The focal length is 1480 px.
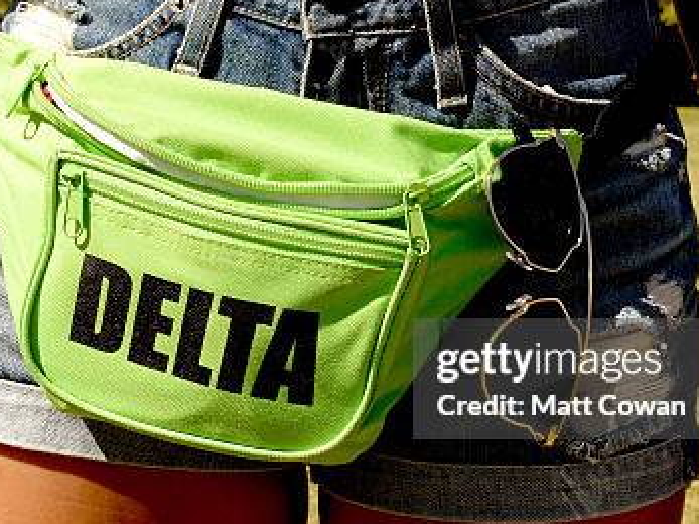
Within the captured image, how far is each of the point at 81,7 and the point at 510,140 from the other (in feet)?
1.29

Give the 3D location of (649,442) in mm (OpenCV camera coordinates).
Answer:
(262, 157, 1304)

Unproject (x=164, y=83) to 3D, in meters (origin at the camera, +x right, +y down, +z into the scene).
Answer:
(-0.15, -0.14, 1.18)

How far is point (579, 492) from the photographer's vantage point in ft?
4.12

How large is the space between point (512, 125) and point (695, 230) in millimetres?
232

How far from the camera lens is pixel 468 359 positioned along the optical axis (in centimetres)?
126

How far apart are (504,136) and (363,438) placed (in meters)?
0.27

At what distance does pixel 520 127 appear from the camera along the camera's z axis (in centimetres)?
123

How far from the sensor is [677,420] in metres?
1.33

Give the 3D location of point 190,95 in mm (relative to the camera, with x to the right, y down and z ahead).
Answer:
(-126, -131, 1166)

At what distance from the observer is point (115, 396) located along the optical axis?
3.86 ft

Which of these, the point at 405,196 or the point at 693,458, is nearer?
the point at 405,196

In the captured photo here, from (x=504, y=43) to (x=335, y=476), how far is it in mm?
392

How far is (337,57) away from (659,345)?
38 centimetres

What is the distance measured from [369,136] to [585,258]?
222 mm

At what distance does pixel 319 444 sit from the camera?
1.17 metres

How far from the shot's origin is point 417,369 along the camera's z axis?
1214 mm

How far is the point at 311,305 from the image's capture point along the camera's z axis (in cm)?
115

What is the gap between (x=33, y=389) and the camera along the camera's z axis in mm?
1233
